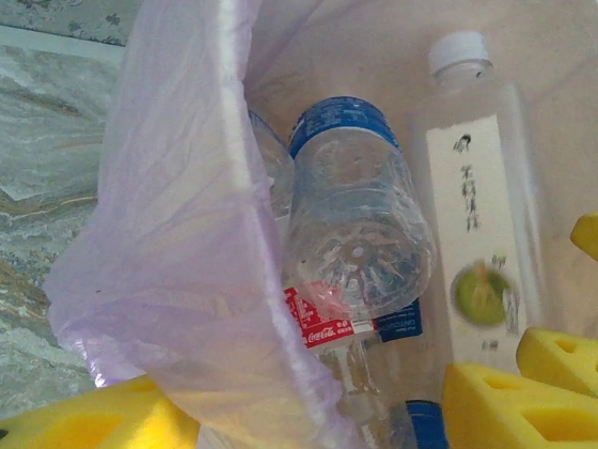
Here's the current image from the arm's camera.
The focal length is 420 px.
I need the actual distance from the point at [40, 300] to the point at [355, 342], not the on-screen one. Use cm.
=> 23.0 cm
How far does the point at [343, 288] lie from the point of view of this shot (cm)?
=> 17.9 cm
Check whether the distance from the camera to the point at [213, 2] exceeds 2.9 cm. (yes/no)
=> yes
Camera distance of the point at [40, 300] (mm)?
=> 298 mm
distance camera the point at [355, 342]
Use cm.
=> 20.4 cm
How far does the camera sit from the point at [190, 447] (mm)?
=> 87 mm
